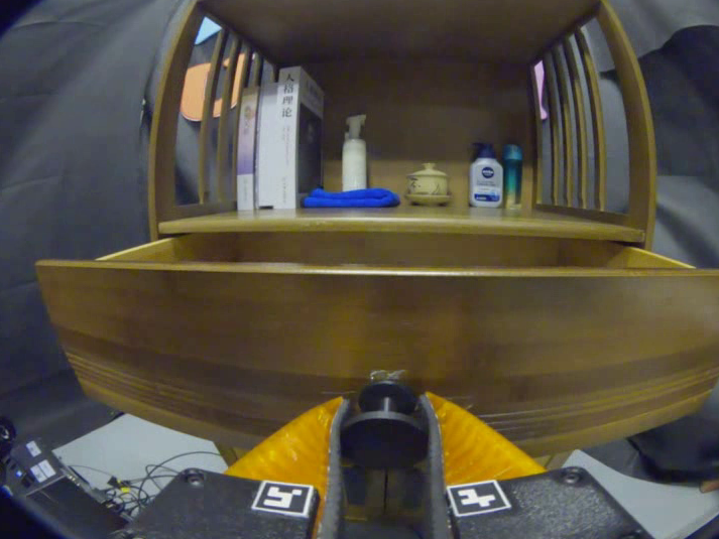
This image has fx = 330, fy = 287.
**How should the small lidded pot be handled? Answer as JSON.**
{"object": "small lidded pot", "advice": "Grip the body gently and keep it upright so the lid doesn't fall off"}

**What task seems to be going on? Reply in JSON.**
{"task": "opening or closing a wooden drawer"}

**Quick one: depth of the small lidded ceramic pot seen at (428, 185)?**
52.0 cm

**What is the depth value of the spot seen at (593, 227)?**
25.1 cm

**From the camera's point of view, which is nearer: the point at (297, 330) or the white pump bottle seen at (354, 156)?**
the point at (297, 330)

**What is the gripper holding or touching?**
The drawer's dark round knob

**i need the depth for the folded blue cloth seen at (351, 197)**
47.7 cm

